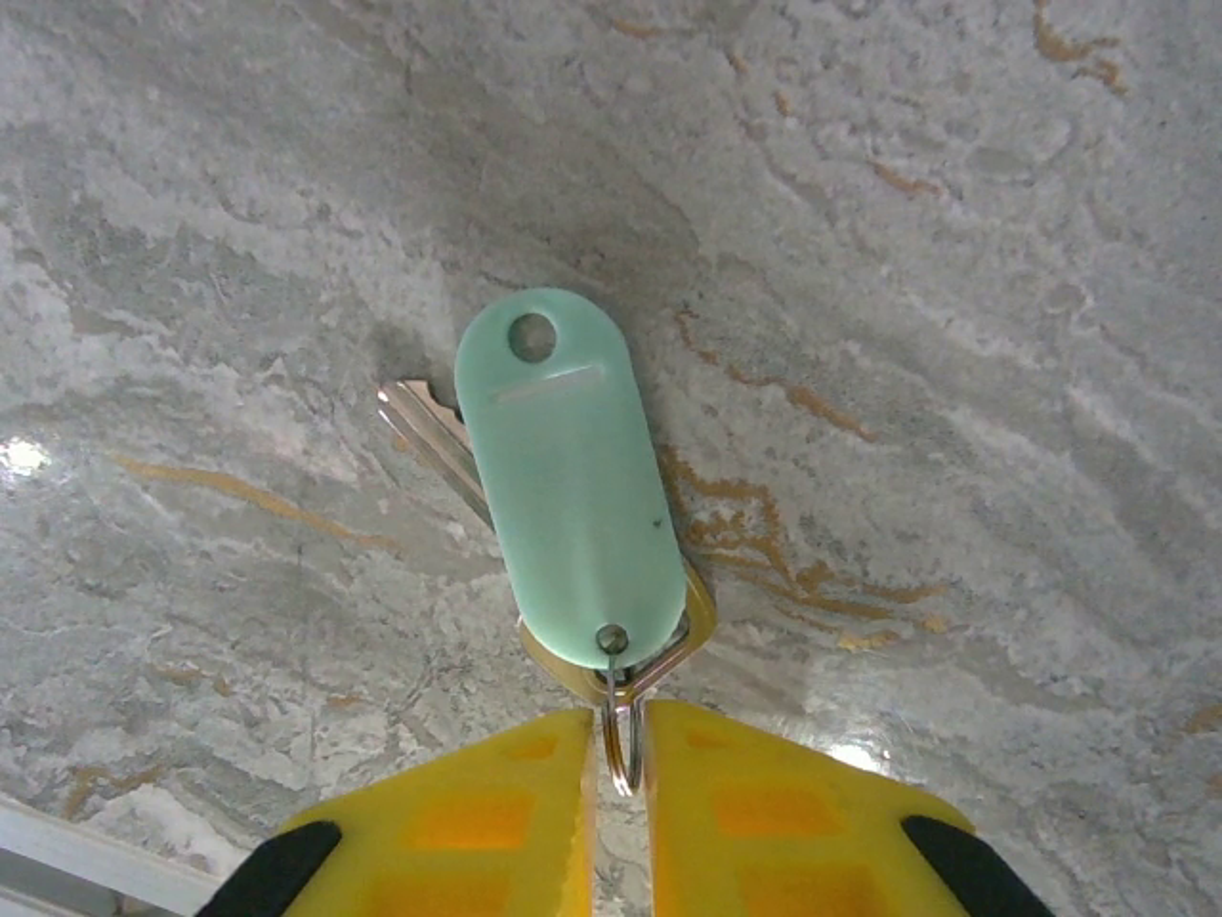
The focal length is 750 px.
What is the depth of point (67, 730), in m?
0.116
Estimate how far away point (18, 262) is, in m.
0.099
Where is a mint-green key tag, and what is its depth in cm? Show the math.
Location: (554, 415)
Endpoints: (519, 292), (623, 666)
Size in pixels = sqrt((623 - 519)^2 + (666 - 292)^2) = 388 px
Real size ≈ 4.8 cm
Depth = focal length * real size / size in pixels = 750 * 4.8 / 388 = 9.3 cm
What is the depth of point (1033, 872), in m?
0.103
